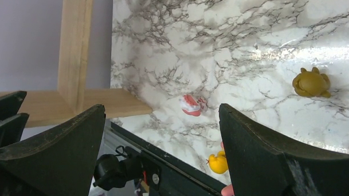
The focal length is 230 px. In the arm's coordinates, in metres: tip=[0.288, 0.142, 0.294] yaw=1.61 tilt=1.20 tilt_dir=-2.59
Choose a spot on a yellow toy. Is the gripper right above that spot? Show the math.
Yellow toy: at (216, 162)
Where the gripper would land: (317, 99)
Offset right in the image ≈ -0.153 m
Offset up in the image ≈ -0.113 m
Image right, in the arm's axes = (cos(yaw), sin(yaw)) = (cos(1.61), sin(1.61)) = (-0.039, 0.999)
Image up, in the arm's axes = (-sin(yaw), cos(yaw)) = (-0.999, -0.039)
Move = offset right · image right + offset up · image up = -0.153 · (-0.039, 0.999) + (-0.113) · (-0.999, -0.039) = (0.119, -0.148) m
Goal = tip + move = (0.288, 0.142) + (0.119, -0.148) = (0.407, -0.006) m
Length of the move = √(0.119² + (-0.148)²) = 0.190 m
Lined up (within 0.02 m)? 0.190 ≥ 0.02, so no
